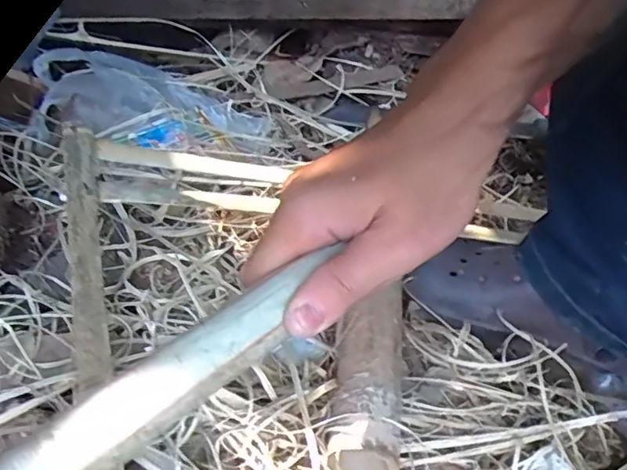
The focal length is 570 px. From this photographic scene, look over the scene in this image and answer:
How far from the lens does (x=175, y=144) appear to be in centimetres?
58.0

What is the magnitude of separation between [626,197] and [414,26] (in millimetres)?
446

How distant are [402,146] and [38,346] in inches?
11.62

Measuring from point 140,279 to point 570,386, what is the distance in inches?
14.12

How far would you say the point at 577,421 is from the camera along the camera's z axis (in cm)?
40.0

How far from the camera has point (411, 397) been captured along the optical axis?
1.409 feet

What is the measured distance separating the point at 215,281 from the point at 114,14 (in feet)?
1.280

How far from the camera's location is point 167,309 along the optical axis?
1.435ft

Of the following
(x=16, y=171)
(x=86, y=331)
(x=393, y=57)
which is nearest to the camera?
(x=86, y=331)

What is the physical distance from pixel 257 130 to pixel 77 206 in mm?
284

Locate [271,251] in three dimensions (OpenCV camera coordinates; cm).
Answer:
(-1.7, 0.7, 23.1)

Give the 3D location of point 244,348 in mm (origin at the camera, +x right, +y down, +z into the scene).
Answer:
(-25, 41, 205)

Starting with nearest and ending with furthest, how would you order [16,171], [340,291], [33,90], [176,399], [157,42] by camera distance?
[176,399], [340,291], [16,171], [33,90], [157,42]

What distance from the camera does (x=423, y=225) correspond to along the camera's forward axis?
0.217 m

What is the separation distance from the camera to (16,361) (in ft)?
1.194

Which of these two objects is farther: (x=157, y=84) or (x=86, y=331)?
(x=157, y=84)

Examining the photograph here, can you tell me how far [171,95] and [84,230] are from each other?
0.876ft

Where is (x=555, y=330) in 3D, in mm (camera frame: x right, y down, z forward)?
(204, 80, 476)

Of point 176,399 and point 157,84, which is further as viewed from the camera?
point 157,84

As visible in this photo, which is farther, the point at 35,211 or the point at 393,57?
the point at 393,57

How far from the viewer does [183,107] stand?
2.034ft

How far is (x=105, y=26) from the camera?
0.661m

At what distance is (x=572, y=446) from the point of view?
0.401 metres
